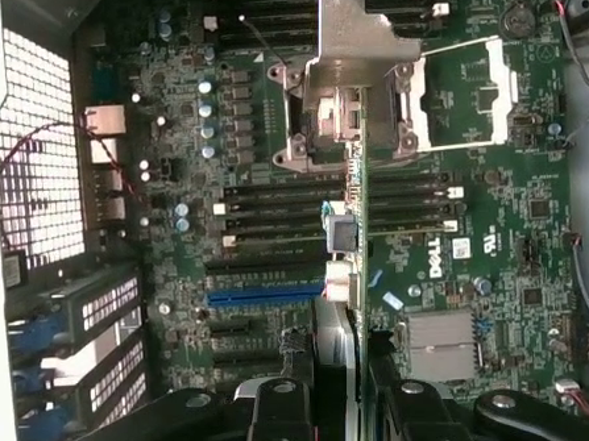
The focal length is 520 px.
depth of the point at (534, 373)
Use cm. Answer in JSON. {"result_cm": 34.5}
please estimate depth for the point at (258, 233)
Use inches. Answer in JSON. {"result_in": 13.3}
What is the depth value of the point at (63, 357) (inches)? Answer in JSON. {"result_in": 9.3}
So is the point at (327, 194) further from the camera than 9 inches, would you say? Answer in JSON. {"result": true}
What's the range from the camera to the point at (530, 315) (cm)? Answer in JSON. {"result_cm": 34.3}
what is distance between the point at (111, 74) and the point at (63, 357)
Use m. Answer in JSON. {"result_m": 0.184}
